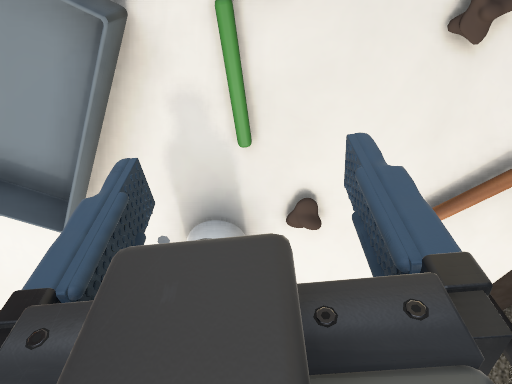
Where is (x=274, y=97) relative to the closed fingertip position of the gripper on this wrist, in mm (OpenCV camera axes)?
(21, -71, 125)

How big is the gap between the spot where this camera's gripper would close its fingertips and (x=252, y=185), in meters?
0.177

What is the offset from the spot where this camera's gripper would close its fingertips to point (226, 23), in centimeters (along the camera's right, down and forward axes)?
(-1.6, -11.2, 8.0)

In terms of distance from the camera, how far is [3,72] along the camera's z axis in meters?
0.261

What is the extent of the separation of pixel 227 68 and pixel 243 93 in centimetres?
2.3

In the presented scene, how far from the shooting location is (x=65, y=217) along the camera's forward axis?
319 millimetres

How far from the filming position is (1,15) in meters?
0.238

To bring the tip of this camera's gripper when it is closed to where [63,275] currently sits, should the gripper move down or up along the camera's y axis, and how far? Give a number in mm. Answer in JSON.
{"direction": "down", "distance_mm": 35}

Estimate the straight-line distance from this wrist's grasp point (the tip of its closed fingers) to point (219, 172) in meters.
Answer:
0.170

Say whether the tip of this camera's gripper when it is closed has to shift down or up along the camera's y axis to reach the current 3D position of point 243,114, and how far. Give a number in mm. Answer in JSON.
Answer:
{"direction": "up", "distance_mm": 55}

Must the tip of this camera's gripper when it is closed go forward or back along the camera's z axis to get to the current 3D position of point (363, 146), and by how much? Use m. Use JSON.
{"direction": "back", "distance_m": 0.023}

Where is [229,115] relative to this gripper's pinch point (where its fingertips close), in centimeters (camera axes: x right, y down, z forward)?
(-1.8, -5.8, 13.3)

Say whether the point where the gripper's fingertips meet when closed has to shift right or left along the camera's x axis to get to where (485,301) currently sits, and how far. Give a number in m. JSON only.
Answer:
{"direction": "right", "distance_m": 0.058}

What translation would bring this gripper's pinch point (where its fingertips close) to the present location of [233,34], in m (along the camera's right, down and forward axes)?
(-0.011, -0.106, 0.085)

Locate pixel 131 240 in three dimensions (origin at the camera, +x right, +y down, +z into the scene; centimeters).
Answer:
(-5.2, 2.0, 13.7)

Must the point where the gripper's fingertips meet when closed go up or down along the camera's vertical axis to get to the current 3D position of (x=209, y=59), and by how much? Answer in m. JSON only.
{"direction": "up", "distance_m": 0.096}

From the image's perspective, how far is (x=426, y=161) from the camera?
32.4 cm

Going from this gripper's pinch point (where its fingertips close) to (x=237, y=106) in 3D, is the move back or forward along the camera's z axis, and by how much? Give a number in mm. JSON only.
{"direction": "forward", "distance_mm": 116}

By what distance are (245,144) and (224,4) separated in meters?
0.110
